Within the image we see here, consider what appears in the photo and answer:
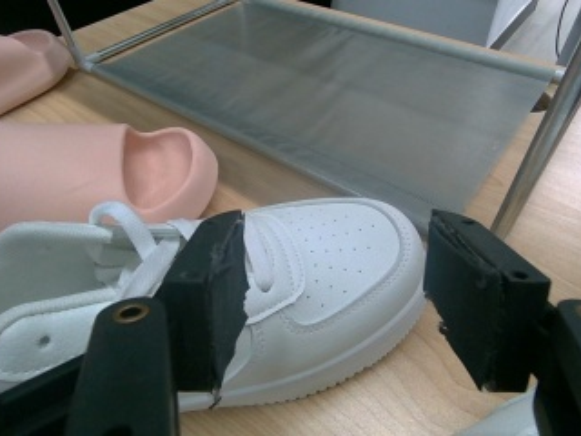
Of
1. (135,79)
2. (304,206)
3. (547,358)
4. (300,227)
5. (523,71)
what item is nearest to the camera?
(547,358)

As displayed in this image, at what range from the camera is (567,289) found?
0.233 m

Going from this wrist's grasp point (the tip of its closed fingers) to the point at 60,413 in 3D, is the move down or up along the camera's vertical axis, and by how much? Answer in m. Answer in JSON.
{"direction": "down", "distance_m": 0.024}

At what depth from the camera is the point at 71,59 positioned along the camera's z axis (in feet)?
1.551

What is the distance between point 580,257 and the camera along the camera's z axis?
0.247m

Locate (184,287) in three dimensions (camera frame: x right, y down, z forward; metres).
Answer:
(-0.019, 0.012, 0.071)

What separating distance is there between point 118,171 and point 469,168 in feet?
0.836

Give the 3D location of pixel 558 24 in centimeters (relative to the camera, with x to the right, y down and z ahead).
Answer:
(129.0, -93.3, 184.6)

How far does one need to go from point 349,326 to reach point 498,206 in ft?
0.557

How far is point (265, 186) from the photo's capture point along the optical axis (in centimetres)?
31.1

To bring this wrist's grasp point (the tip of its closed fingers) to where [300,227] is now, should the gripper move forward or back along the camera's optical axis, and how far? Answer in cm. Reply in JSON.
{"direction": "forward", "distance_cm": 8.5}

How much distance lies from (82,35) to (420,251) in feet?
1.796

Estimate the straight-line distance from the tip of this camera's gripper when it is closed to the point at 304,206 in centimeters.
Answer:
10.7

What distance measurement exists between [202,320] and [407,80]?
0.388m

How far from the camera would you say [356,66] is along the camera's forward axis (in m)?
0.425

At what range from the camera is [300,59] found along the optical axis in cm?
44.4

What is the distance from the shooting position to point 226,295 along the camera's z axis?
0.082 m

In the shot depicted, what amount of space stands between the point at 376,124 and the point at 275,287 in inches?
9.18

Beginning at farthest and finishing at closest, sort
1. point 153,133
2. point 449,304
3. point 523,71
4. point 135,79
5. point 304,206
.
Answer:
point 135,79
point 523,71
point 153,133
point 304,206
point 449,304

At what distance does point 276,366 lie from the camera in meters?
0.174

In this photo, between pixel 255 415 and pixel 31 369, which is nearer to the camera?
pixel 31 369

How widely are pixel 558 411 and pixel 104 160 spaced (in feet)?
0.846

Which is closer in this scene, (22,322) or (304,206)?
(22,322)

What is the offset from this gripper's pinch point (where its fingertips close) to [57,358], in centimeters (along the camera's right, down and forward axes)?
(-8.7, 3.9, 1.6)

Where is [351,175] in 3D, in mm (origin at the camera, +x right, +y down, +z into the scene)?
(48, -34, 310)

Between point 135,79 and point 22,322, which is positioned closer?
point 22,322

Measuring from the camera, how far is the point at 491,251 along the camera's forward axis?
0.078 meters
